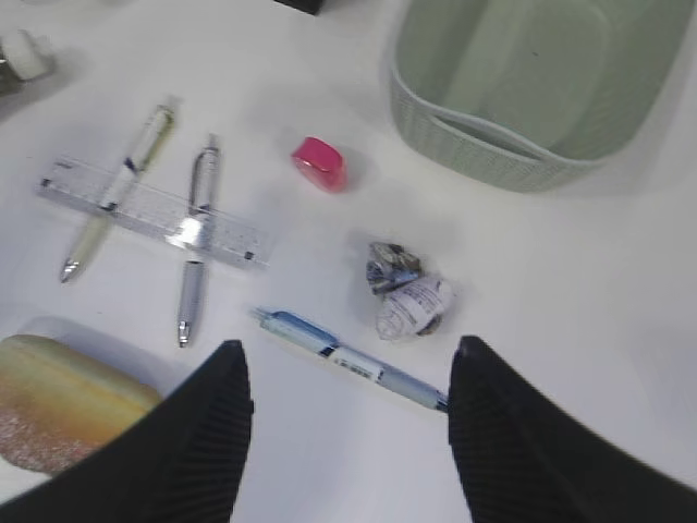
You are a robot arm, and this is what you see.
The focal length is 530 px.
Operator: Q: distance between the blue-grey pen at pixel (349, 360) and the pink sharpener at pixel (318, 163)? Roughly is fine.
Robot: about 13cm
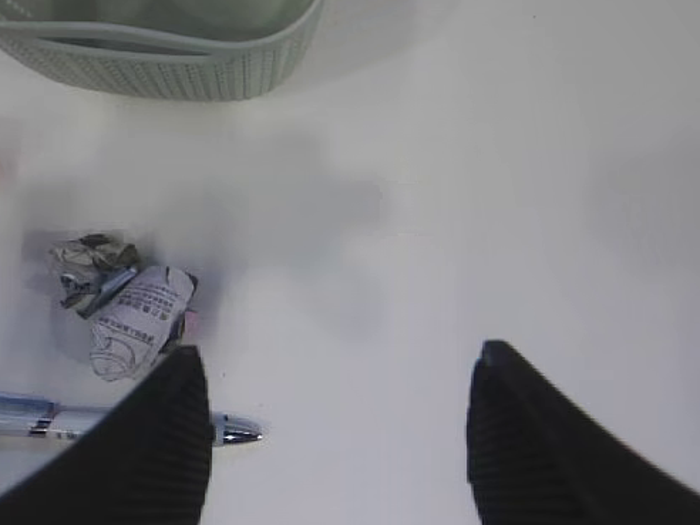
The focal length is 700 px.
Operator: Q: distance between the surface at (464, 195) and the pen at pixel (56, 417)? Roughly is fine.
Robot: about 21cm
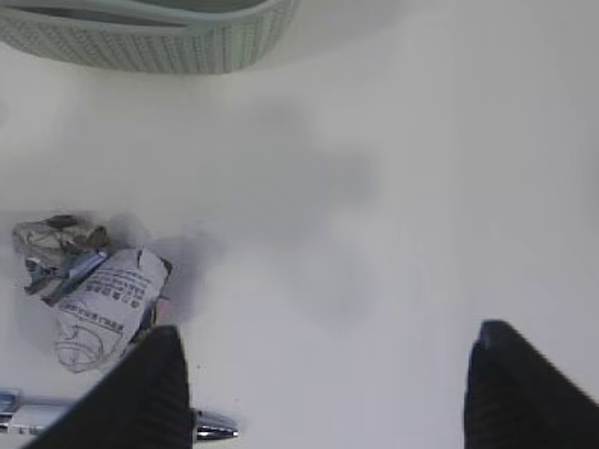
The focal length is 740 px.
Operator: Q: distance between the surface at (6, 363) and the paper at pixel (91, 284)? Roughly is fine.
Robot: about 5cm
